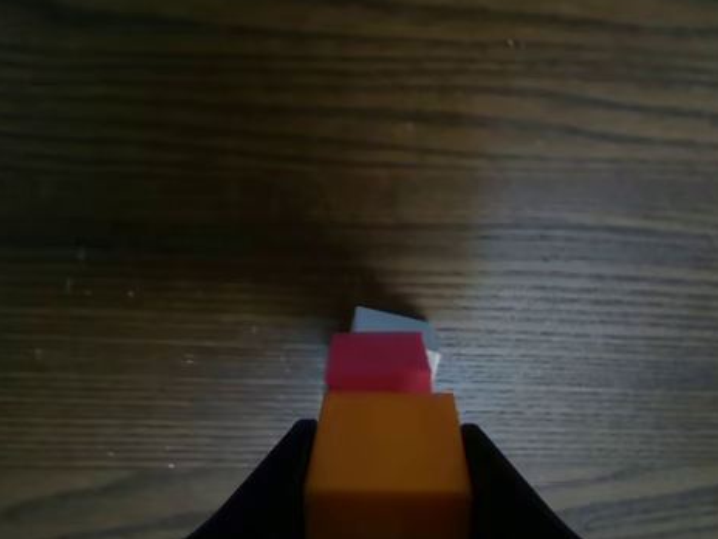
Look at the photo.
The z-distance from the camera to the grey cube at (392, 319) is 16.7 cm.
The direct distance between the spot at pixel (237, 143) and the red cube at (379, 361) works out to 8.3 cm.
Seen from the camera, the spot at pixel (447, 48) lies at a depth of 15.1 cm.
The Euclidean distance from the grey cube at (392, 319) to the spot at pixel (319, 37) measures 9.1 cm.
